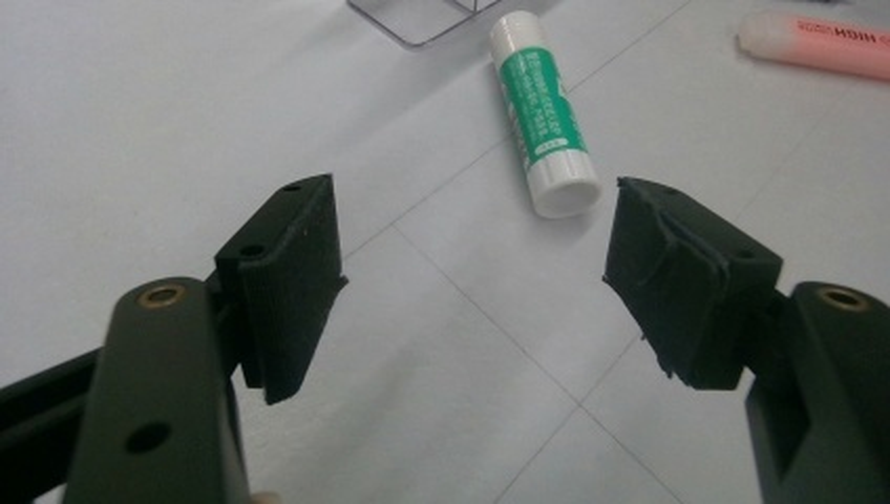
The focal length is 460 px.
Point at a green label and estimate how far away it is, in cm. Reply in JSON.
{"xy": [544, 127], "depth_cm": 17.2}
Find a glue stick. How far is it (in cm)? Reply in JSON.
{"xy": [561, 175], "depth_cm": 16.2}
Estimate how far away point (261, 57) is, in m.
0.219
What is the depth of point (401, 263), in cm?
16.9
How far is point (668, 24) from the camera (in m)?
0.245
